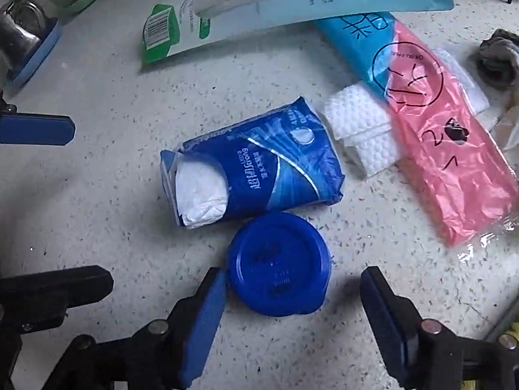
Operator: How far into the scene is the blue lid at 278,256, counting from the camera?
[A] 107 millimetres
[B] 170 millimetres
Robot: [A]
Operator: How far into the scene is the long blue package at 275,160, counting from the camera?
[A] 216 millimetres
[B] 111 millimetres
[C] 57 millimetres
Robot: [B]
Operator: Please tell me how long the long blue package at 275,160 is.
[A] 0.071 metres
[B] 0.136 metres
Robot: [A]
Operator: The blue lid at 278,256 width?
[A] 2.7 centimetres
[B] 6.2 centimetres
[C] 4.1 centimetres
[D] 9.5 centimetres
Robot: [C]
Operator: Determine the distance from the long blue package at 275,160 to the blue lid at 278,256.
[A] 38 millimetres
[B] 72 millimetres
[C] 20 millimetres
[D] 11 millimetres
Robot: [A]
